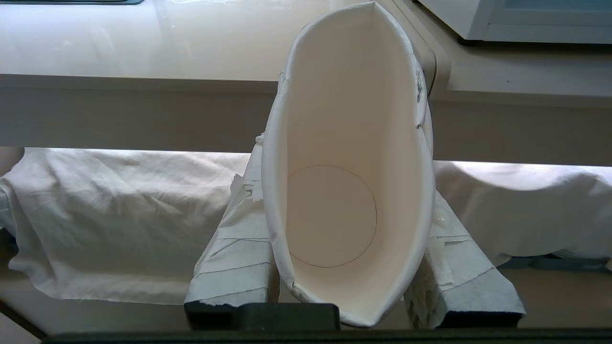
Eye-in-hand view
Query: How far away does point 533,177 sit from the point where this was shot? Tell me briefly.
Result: Estimated at 603 millimeters.
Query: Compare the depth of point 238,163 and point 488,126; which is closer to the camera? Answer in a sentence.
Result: Point 488,126 sits closer.
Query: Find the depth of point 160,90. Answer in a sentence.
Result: It's about 337 millimeters away.
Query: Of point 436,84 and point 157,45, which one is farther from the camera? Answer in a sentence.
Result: The more distant is point 157,45.
